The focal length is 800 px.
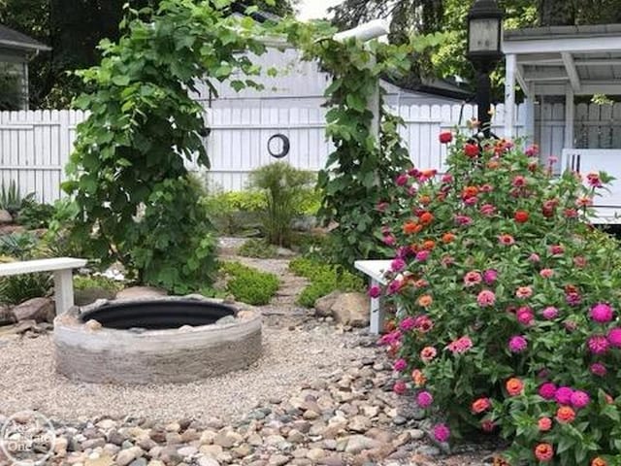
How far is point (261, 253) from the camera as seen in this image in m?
9.00

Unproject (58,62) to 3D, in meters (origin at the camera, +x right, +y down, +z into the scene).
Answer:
(-6.42, -4.34, 20.44)

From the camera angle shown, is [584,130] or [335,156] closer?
[335,156]

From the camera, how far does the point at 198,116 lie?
6055mm

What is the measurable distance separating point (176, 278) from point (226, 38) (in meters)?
1.72

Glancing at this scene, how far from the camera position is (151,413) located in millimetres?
3701

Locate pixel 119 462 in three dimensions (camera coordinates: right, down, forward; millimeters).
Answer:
(-746, 898, 3137)

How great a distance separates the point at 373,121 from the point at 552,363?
3.46 metres

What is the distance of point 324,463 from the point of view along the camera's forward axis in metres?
3.12

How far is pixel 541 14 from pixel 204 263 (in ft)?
30.9

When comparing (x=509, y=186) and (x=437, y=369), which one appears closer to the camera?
(x=437, y=369)

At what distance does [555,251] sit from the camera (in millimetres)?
3346

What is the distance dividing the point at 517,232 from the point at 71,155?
3493mm

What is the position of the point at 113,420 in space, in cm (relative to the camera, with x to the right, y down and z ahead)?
(-89, 85, 361)

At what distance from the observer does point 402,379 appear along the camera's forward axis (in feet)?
12.7

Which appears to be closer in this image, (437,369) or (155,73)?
(437,369)

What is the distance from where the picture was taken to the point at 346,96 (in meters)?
5.87

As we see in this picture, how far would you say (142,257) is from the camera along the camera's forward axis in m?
5.82

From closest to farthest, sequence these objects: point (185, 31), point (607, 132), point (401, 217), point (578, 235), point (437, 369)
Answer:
1. point (437, 369)
2. point (578, 235)
3. point (401, 217)
4. point (185, 31)
5. point (607, 132)

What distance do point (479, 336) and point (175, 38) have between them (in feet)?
11.3

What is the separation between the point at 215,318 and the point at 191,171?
567 cm

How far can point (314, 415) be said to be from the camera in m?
3.67

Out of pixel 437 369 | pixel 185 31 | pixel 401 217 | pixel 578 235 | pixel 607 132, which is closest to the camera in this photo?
pixel 437 369
